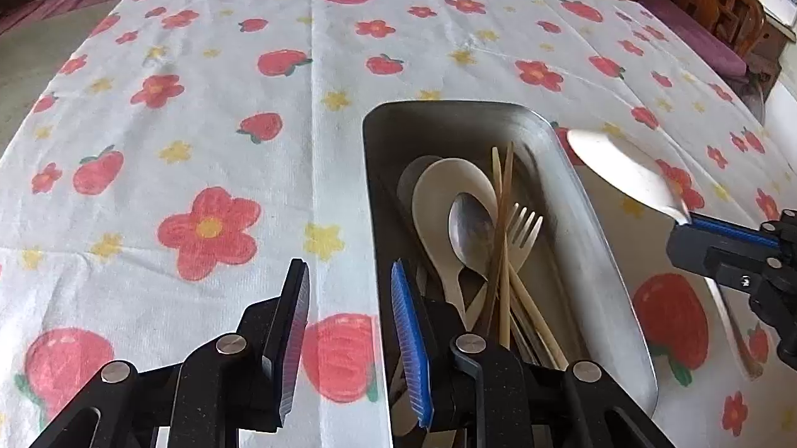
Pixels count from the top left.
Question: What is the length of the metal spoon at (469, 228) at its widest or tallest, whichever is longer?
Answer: 4.1 centimeters.

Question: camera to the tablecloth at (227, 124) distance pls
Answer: 30.2 centimeters.

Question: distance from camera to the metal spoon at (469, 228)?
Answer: 20.2 centimeters.

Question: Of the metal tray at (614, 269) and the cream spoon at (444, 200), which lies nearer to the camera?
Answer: The metal tray.

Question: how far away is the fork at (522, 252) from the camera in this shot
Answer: 21.1 centimeters.

